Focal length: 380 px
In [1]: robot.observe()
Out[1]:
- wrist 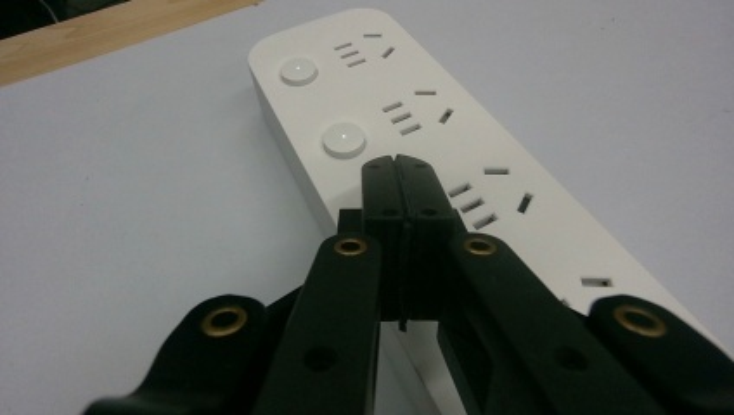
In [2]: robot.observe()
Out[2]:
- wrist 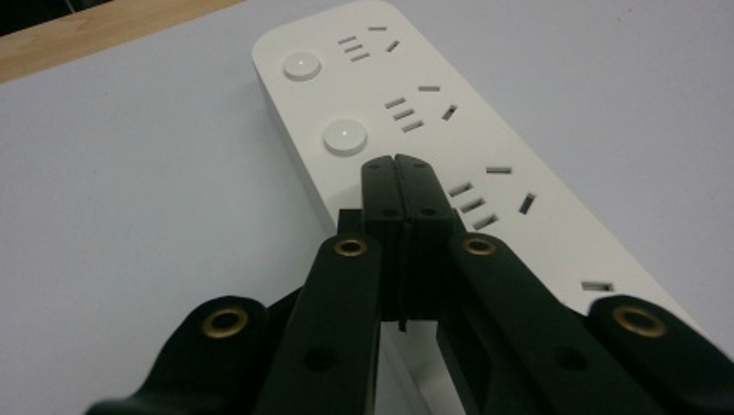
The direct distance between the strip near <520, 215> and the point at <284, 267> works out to 83 mm.
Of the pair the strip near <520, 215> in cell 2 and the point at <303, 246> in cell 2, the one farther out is the point at <303, 246> in cell 2.
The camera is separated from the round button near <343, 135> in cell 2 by 127 mm.
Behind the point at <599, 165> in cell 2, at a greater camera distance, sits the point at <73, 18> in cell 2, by 120 mm.
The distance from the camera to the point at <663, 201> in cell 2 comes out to 141 mm.
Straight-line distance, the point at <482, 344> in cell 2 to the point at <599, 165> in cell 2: 123 mm.
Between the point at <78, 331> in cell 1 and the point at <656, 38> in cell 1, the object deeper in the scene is the point at <656, 38> in cell 1.
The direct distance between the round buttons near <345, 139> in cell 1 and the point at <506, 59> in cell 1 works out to 120 mm.
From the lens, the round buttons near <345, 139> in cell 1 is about 128 mm away.
